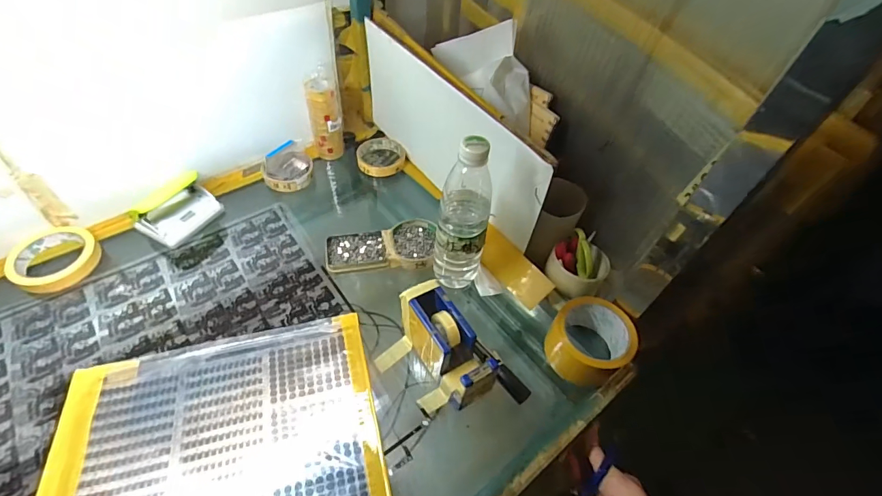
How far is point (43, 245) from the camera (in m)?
0.553
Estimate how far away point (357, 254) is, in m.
0.602
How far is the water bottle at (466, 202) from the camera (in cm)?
52.2
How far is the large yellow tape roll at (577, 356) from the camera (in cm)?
52.8
